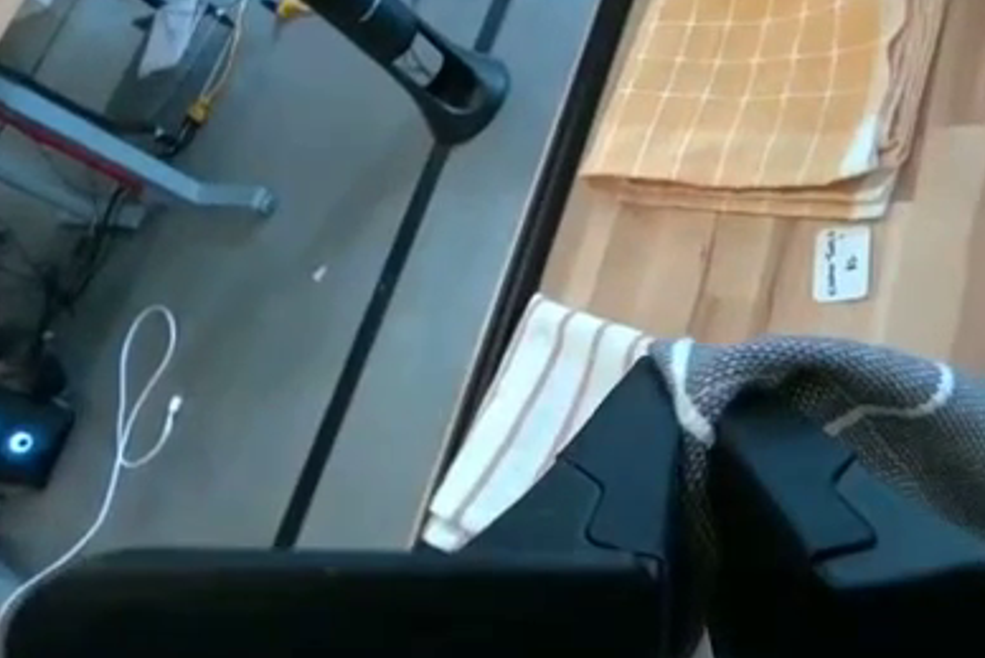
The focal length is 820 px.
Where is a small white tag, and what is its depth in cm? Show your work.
Position in the image: (841, 280)
Edges: (841, 227), (841, 301)
Span in the image = 301 - 227 = 74 px
Physical span ≈ 4.8 cm
Depth = focal length × physical span / span in the image = 820 × 4.8 / 74 = 53.2 cm
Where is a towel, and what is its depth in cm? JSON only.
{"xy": [767, 97], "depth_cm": 59.0}
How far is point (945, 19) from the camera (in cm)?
54.2
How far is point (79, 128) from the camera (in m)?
2.345
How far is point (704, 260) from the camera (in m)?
0.569
